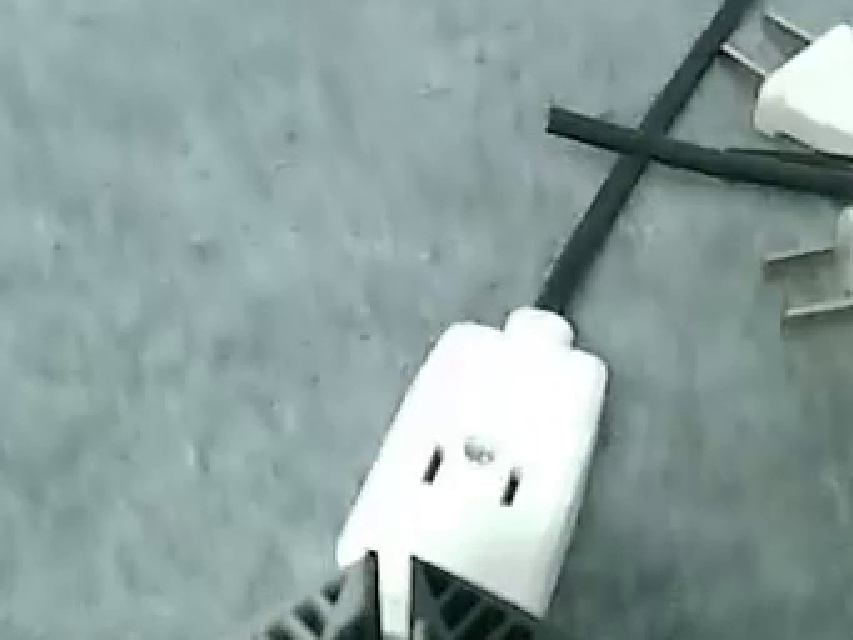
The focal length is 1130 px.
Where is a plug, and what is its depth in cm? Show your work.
Position in the image: (481, 471)
Endpoints: (384, 446), (579, 507)
Size in pixels = √((579 − 384)² + (507 − 446)²) = 204 px
Actual size ≈ 3.0 cm
Distance = focal length × actual size / size in pixels = 1130 × 3.0 / 204 = 16.6 cm
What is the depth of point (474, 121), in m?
0.23
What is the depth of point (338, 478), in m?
0.19
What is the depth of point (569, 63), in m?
0.23
